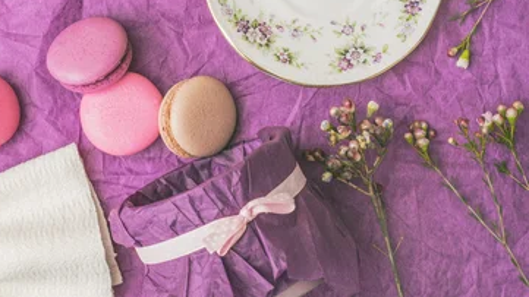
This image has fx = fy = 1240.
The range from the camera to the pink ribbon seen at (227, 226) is 65.0 cm.
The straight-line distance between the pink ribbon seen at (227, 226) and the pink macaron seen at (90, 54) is 12.2 cm.
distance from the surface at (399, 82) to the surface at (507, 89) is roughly 6.1 cm
